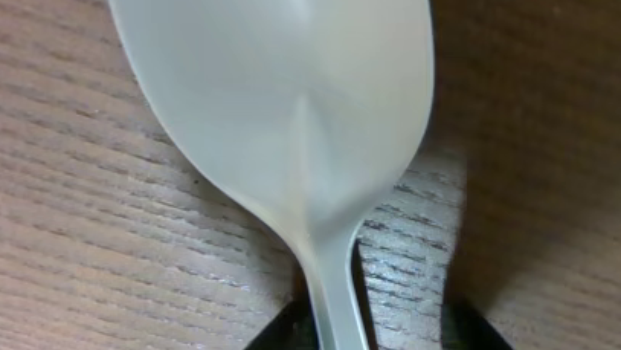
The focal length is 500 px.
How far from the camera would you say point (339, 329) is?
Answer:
9.3 cm.
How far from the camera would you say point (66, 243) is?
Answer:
9.7 cm.
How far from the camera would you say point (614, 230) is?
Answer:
8.0 cm.
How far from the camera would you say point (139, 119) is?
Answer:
8.1 cm.
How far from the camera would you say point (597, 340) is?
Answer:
9.3 cm.
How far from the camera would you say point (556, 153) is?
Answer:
7.5 cm.
